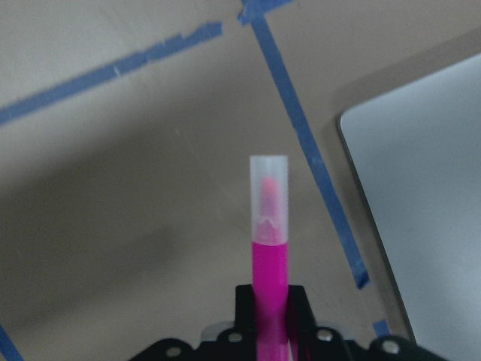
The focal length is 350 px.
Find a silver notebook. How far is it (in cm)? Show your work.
Location: (428, 195)
Edge pixels: (409, 83), (409, 331)
Size in pixels = 331 - 83 = 248 px
Physical size ≈ 17.5 cm
Depth = focal length · physical size / size in pixels = 350 · 17.5 / 248 = 24.7 cm
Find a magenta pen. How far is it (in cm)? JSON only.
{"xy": [270, 252], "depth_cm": 14.0}
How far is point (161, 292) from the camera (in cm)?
23.8
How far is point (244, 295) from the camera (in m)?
0.146
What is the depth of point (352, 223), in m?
0.243
